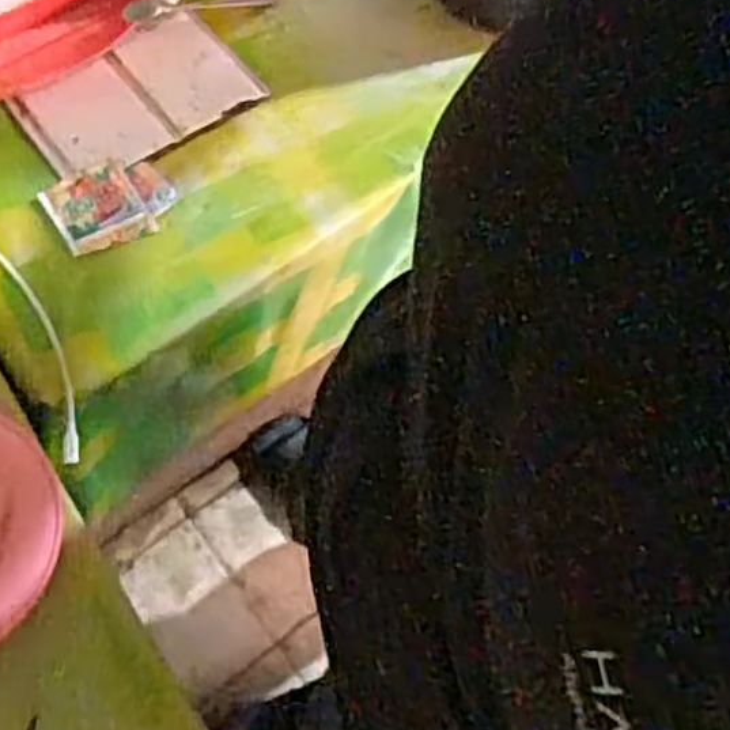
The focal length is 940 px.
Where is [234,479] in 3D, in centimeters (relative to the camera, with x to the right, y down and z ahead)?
(-19.9, 16.8, 145.7)

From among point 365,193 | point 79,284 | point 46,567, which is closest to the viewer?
point 46,567

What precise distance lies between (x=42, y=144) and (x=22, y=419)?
24.6 centimetres

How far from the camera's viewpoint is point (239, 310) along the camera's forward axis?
805 mm

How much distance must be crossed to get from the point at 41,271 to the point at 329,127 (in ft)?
0.963

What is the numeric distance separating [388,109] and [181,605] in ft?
2.690

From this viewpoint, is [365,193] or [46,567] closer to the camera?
[46,567]

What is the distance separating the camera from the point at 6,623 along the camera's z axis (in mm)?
586

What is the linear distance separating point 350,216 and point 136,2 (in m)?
0.278

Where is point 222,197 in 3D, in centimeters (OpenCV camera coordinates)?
(-12.0, -14.1, 78.4)

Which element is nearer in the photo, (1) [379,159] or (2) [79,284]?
(2) [79,284]

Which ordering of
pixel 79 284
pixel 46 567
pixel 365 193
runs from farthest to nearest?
pixel 365 193, pixel 79 284, pixel 46 567

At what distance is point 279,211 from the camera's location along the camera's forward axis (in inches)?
31.38

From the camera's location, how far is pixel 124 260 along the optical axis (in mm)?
748

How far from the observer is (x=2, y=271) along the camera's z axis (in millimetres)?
706

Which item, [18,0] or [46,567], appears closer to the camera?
[46,567]

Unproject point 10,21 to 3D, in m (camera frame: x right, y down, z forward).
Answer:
(-0.307, -0.297, 0.747)

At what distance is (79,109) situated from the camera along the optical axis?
30.56 inches

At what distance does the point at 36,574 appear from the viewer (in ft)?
1.987

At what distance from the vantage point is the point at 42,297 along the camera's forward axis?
722 millimetres

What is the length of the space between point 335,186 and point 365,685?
0.412 m

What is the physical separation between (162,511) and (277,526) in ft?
0.560

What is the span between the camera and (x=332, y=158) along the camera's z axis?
0.829 meters
